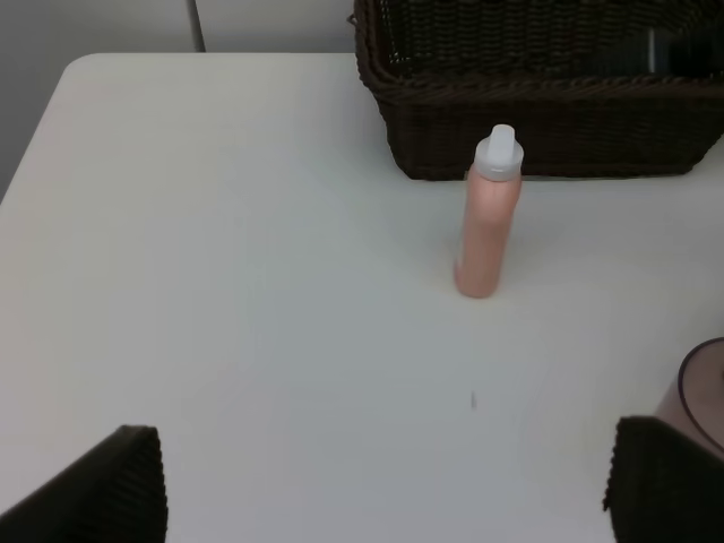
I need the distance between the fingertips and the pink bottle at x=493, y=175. approx. 29.1 cm
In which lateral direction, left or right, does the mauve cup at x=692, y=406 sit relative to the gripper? right
